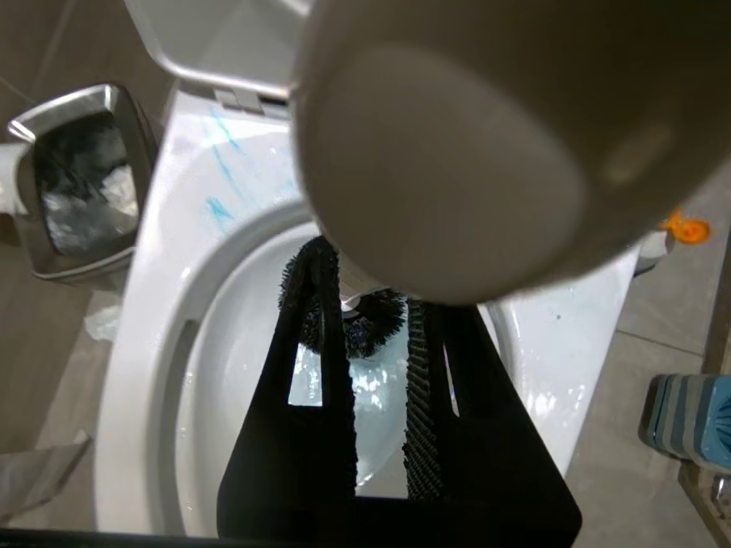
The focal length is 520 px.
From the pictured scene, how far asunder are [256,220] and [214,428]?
21.5cm

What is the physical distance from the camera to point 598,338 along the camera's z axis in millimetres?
403

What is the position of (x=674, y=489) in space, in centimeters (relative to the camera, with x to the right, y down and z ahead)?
(43.0, 30.2, 75.9)

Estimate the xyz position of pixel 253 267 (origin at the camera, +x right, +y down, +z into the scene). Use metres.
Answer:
(-0.110, -0.006, 0.500)

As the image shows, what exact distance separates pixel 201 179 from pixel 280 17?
16.4cm

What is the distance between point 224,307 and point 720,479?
0.678m

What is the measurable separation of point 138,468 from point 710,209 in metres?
0.866

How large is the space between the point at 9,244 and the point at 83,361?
0.881ft

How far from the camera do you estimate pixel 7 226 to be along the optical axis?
65.9 cm

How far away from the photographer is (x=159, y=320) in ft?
1.389

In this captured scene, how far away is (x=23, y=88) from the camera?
623mm

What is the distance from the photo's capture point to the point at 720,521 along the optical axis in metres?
0.716

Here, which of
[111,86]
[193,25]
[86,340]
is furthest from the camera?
[86,340]

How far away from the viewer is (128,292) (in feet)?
1.404

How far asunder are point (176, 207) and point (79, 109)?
0.285 m

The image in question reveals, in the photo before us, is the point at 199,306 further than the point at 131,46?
No

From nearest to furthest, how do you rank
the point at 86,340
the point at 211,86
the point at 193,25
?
the point at 193,25
the point at 211,86
the point at 86,340

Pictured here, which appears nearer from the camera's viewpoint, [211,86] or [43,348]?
[211,86]

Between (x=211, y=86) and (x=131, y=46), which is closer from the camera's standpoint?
(x=211, y=86)

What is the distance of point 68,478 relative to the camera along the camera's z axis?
0.801m

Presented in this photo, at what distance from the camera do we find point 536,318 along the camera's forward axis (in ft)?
1.337

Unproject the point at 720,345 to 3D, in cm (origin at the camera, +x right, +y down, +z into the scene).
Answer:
(49.5, 10.0, 76.9)

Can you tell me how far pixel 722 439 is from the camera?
619mm
